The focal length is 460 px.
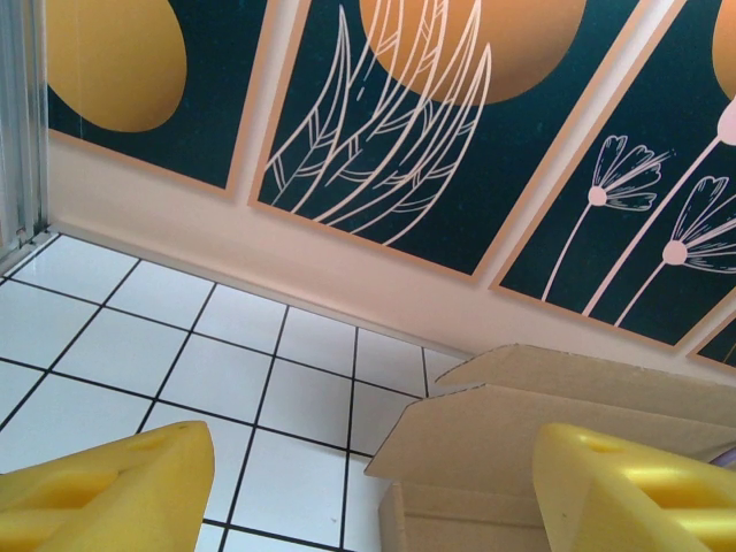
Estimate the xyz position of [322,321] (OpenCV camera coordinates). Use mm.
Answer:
(-59, 58, 619)

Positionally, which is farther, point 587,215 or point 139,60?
point 587,215

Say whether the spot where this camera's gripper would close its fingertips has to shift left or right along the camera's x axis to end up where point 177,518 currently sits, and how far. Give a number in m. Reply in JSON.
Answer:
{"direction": "left", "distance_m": 0.034}

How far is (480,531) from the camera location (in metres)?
0.421

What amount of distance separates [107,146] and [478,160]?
0.451m

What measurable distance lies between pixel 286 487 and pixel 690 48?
60.0cm

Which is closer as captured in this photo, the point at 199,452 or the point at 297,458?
the point at 199,452

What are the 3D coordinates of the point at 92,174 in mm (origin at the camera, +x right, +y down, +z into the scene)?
(-345, -132, 569)

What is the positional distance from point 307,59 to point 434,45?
13.6cm

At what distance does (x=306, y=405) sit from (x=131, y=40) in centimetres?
43.6

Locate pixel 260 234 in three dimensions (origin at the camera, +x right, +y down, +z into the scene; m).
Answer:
(-0.141, -0.060, 0.609)

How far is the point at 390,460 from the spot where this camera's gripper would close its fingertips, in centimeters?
28.5

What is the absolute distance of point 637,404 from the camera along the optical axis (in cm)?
32.9

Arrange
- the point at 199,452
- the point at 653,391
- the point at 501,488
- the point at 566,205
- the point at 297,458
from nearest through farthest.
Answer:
the point at 199,452 → the point at 653,391 → the point at 501,488 → the point at 297,458 → the point at 566,205

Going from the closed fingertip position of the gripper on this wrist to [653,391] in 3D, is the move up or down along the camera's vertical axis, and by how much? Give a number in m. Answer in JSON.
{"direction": "down", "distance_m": 0.047}

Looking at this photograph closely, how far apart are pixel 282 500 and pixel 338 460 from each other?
0.073 metres

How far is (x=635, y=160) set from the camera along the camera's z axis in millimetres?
537

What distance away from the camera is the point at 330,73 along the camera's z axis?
1.627ft

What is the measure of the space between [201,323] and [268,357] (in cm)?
8.9

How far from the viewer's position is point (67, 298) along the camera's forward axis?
0.496 meters

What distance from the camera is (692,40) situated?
1.531 ft

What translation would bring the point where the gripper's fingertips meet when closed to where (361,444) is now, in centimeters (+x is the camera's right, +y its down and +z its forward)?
(-0.6, 14.3, 39.2)

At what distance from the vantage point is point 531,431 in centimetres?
33.5

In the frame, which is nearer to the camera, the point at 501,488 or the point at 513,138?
the point at 501,488

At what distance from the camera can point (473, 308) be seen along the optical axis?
665 mm

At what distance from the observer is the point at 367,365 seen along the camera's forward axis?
58.5cm

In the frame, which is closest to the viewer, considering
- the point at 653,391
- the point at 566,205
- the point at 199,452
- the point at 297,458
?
the point at 199,452
